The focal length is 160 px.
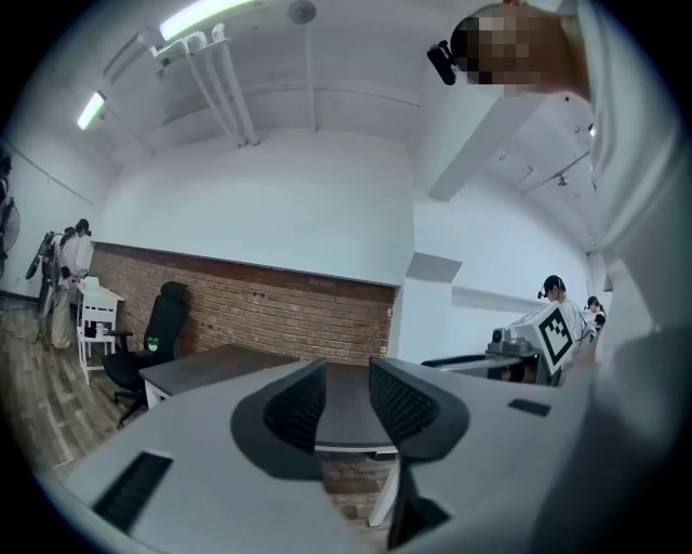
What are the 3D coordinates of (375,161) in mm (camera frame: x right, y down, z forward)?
(293, -1153, 1401)

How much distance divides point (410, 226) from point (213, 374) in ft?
4.881

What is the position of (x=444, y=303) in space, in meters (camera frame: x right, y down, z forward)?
(0.738, 0.189, 1.103)

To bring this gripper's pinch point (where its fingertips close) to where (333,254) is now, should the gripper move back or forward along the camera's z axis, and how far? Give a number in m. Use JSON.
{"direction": "forward", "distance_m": 1.080}

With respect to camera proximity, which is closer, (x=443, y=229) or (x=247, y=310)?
(x=443, y=229)

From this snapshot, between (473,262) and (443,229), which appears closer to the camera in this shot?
(443,229)

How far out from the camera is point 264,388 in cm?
6.7

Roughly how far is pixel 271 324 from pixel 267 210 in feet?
3.041

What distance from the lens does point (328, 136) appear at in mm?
1443

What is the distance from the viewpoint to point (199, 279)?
1.206 metres

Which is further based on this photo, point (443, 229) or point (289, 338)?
point (289, 338)

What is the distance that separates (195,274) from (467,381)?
1873 millimetres

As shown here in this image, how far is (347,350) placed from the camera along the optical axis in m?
1.195

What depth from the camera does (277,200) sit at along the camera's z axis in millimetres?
1245

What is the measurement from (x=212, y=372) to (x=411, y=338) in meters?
1.199

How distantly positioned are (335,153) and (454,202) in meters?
1.268

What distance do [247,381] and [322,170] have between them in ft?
5.409

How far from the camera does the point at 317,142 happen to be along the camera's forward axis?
141.5cm

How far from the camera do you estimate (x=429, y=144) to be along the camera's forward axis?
1043 millimetres

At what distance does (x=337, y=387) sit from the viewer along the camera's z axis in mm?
782

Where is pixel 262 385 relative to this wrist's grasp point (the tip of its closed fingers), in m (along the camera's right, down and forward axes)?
(-0.051, 0.002, -0.040)

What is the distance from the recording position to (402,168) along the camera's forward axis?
4.634 feet

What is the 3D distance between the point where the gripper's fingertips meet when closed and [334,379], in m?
0.959

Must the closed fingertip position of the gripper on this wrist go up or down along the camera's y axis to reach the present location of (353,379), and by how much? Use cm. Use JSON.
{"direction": "down", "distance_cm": 57.5}

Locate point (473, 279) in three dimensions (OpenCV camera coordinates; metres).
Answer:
(1.082, 0.013, 1.188)
